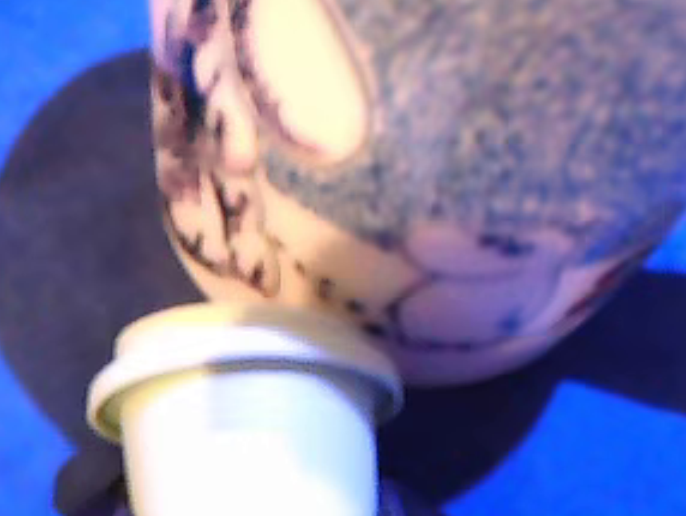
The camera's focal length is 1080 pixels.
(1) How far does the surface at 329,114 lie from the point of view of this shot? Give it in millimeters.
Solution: 106mm.
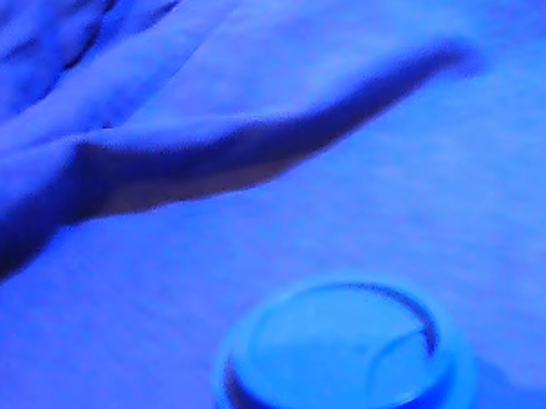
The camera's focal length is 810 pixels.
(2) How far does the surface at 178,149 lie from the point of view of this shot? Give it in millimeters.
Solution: 278mm.
